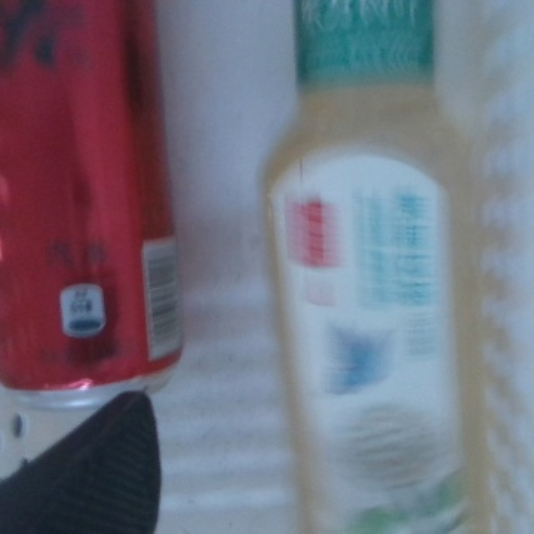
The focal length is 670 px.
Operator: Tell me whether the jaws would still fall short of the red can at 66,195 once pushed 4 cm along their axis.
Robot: yep
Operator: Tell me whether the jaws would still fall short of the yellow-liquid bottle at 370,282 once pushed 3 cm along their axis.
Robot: yep
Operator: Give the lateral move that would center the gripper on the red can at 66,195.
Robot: Just about 73 mm to the left.
